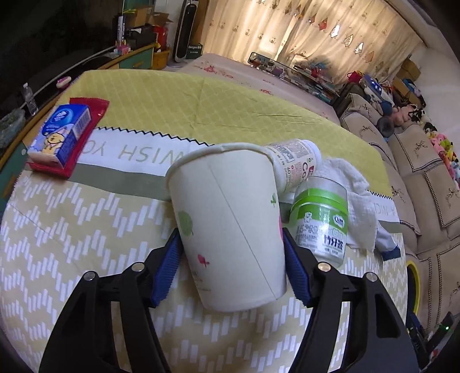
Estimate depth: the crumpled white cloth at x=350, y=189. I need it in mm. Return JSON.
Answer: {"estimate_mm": 171}
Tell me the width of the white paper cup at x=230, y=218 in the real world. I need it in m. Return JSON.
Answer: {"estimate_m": 0.056}
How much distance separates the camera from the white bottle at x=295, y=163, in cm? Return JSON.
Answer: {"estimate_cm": 13.2}
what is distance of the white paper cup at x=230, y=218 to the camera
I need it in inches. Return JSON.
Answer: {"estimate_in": 3.3}
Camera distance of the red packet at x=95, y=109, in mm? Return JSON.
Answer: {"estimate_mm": 152}
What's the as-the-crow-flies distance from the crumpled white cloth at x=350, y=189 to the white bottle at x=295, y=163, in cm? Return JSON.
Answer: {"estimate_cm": 9.9}
